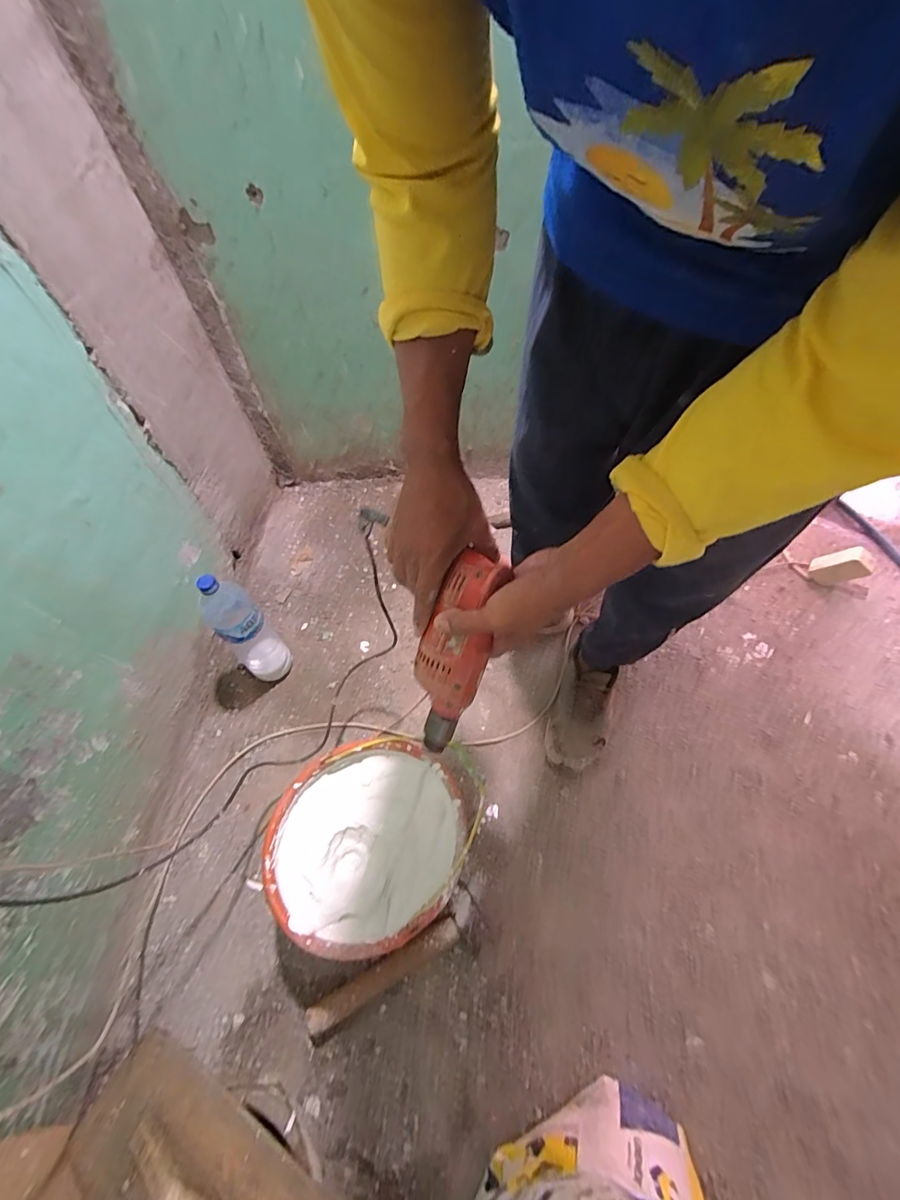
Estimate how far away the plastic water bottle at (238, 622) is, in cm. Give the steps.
Opposite edges: (201, 575), (281, 680)
Real size ≈ 25.9 cm
Size in the image = √((281 - 201)² + (680 - 575)²) = 132 px
Focal length ≈ 470 px
Depth = focal length × real size / size in the image = 470 × 25.9 / 132 = 92.2 cm
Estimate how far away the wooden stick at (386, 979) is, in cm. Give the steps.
Opposite edges: (307, 1031), (455, 922)
Real size ≈ 28.7 cm
Size in the image = √((455 - 307)² + (1031 - 922)²) = 184 px
Depth = focal length × real size / size in the image = 470 × 28.7 / 184 = 73.3 cm
